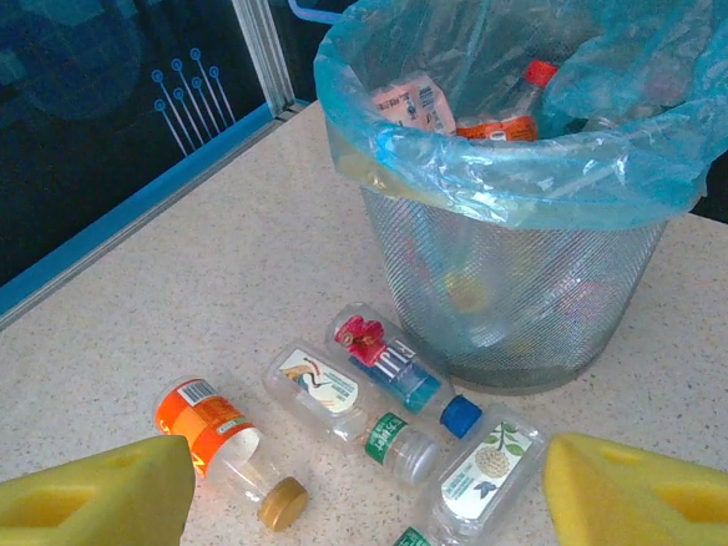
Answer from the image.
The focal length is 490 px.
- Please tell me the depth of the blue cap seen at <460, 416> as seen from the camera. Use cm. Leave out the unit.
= 39.8
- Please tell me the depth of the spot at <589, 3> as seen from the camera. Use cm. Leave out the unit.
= 38.2
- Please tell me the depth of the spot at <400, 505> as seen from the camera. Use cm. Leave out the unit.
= 39.7
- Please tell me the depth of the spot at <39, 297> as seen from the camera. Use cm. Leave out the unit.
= 64.8
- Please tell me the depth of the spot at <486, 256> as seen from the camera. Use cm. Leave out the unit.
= 30.8
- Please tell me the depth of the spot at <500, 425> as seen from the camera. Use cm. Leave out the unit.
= 37.0
